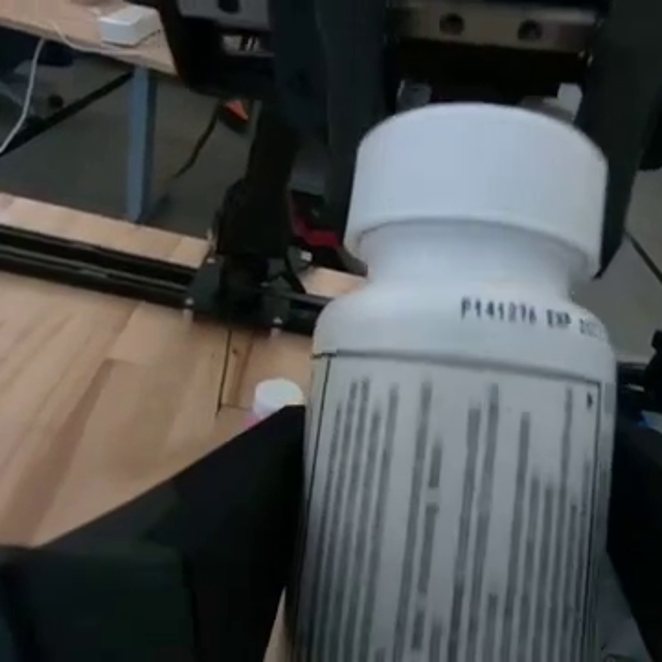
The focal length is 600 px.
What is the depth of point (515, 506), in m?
0.079
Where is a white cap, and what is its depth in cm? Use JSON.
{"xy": [462, 162], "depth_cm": 9.0}
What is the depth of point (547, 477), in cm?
8.0
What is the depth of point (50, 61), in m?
3.535
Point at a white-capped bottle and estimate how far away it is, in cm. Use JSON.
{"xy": [462, 394], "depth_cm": 7.9}
